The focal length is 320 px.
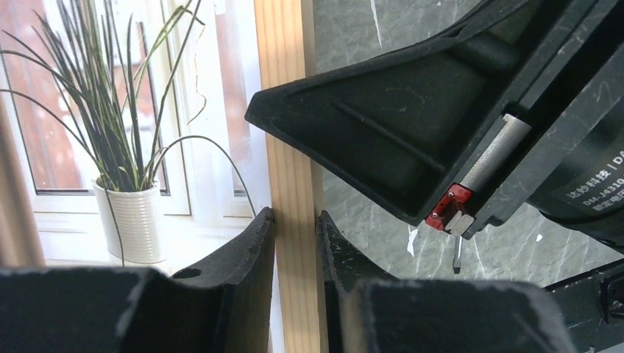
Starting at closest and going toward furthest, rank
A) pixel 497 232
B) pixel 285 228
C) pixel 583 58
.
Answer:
pixel 583 58
pixel 285 228
pixel 497 232

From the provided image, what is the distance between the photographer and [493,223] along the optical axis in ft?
0.366

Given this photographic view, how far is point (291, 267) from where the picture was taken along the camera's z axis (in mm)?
155

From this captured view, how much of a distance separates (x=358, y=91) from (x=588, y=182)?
0.085m

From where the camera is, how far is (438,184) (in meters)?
0.114

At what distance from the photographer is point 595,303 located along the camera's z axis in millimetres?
433

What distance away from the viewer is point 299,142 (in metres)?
0.130

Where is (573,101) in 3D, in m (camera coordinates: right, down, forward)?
(0.074, -0.022, 0.089)

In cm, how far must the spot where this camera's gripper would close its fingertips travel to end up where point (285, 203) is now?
1.0

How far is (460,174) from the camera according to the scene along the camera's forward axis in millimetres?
112

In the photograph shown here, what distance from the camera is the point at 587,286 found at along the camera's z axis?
1.393 ft

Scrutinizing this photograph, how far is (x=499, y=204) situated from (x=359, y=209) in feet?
0.754

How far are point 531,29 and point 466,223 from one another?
0.065 meters

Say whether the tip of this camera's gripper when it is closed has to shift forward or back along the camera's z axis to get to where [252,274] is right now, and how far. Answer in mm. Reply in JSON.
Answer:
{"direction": "back", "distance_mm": 61}

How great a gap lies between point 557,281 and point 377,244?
26.9cm

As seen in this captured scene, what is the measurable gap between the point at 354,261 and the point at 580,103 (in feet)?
0.256

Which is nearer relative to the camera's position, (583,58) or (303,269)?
(583,58)

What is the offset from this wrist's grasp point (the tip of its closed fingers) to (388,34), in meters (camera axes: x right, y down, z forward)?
(0.081, -0.157, 0.158)

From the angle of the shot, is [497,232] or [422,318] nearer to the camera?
[422,318]

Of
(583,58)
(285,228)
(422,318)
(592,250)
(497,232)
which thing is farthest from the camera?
(592,250)

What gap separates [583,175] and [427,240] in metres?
0.266

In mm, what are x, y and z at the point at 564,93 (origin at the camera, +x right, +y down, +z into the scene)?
(77, -26, 96)

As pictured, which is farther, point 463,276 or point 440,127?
point 463,276

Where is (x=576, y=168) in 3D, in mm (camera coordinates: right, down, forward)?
(90, -3, 106)

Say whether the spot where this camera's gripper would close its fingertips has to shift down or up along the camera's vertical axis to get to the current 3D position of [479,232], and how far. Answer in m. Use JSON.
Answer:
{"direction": "down", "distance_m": 0.047}

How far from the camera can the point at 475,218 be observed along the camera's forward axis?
10.9 centimetres

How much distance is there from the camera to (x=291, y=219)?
0.146 m
